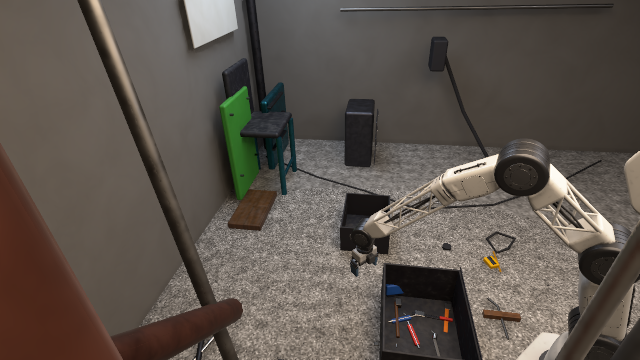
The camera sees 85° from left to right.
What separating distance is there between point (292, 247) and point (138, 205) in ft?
3.925

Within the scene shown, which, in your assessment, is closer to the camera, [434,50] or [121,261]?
[121,261]

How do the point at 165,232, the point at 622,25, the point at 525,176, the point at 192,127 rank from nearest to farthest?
1. the point at 525,176
2. the point at 165,232
3. the point at 192,127
4. the point at 622,25

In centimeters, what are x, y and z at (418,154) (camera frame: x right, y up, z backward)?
(116.7, 30.2, -415.7)

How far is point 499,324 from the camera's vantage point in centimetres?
220.9

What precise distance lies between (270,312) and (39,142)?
1596 mm

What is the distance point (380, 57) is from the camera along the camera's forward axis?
392.1cm

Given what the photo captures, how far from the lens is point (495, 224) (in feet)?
9.945

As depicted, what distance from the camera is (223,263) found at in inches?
107.72

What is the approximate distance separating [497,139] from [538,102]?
1.866 feet

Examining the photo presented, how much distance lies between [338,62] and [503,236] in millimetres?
2502

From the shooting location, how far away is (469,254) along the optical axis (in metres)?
2.736

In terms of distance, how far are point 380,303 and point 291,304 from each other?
603 millimetres

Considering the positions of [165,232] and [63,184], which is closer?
[63,184]

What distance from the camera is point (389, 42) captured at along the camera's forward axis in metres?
3.823

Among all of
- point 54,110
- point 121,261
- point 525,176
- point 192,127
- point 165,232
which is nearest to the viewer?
point 525,176

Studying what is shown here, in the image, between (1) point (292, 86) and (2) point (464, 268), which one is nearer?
(2) point (464, 268)

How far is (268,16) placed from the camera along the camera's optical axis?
152.99 inches

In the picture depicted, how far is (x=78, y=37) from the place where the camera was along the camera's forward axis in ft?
5.557

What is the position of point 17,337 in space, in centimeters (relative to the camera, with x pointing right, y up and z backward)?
(-5.6, -2.9, -6.5)

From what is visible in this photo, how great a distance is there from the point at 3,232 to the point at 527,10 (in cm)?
433.8

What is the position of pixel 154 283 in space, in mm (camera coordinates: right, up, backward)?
(-1138, -712, -2413)

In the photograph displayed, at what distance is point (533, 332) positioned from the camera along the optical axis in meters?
2.155
